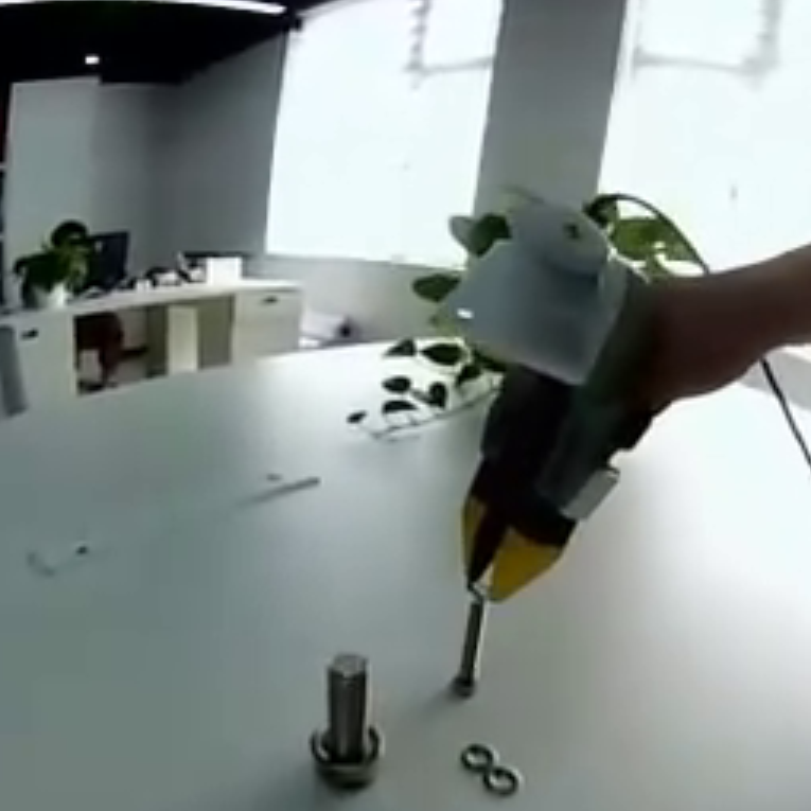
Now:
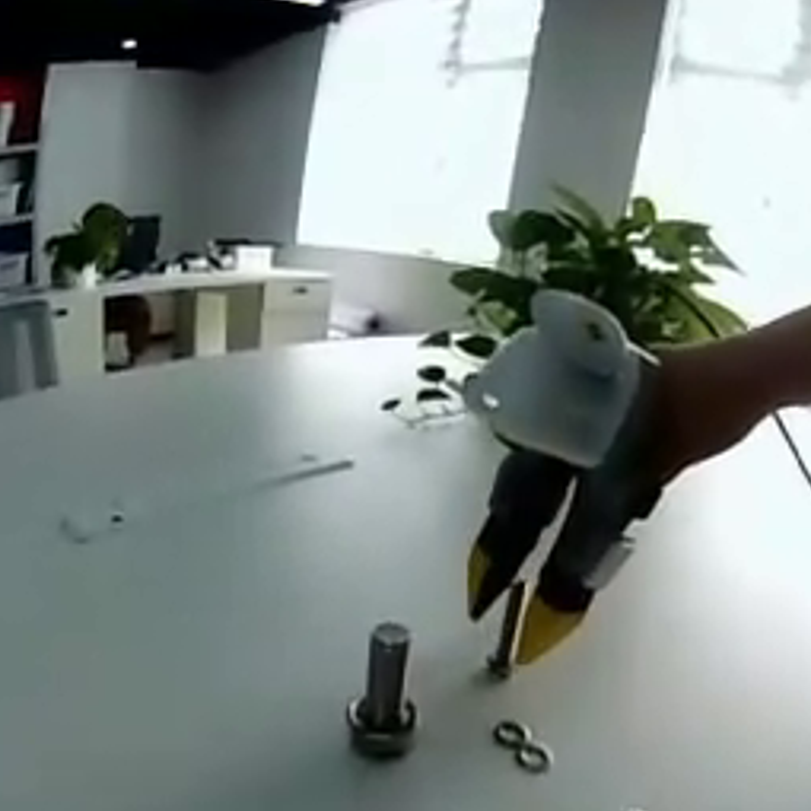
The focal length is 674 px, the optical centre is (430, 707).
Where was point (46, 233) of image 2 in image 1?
[14, 254]
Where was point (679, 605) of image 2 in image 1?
[651, 612]
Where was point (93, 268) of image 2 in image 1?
[63, 287]
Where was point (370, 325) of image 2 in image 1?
[341, 332]
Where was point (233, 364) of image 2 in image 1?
[205, 379]
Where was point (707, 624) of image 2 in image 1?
[681, 630]
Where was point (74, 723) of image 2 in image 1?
[43, 764]
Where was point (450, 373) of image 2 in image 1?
[415, 383]
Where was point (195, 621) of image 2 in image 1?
[161, 653]
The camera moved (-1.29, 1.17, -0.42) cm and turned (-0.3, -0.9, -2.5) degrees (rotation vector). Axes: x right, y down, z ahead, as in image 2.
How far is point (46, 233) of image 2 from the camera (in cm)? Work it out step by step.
In image 1: (14, 254)
Lens distortion: too large to triangulate
Estimated depth: about 337.5 cm
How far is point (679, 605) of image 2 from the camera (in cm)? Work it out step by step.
In image 1: (651, 612)
Lens distortion: too large to triangulate
Estimated depth: about 50.9 cm
